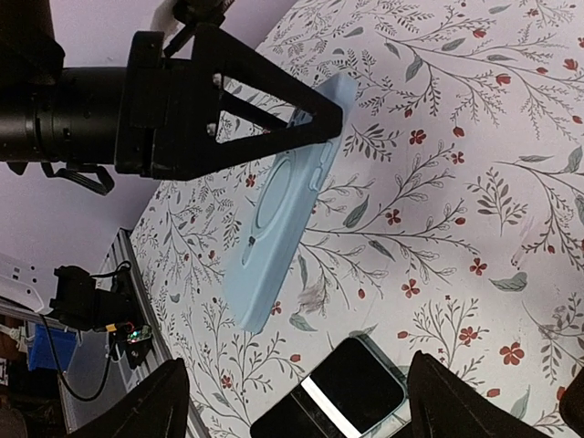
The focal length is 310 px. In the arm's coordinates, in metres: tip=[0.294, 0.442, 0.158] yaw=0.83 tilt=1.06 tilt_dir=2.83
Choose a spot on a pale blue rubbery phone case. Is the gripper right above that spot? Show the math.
Pale blue rubbery phone case: at (270, 234)
Going straight down, the gripper lands at: (416, 361)
Gap right in the image ≈ -0.034 m
Gap up in the image ≈ 0.070 m
Image right, in the arm's axes = (cos(yaw), sin(yaw)) = (cos(0.83), sin(0.83)) = (0.675, 0.738)
Image up, in the arm's axes = (-sin(yaw), cos(yaw)) = (-0.738, 0.675)
Move = gap right · image right + gap up · image up = -0.034 · (0.675, 0.738) + 0.070 · (-0.738, 0.675) = (-0.075, 0.022) m
Goal = tip + move = (0.294, 0.442) + (-0.075, 0.022) = (0.219, 0.464) m
Length of the move = √((-0.075)² + 0.022²) = 0.078 m
Lined up (within 0.02 m)? 0.078 ≥ 0.02, so no
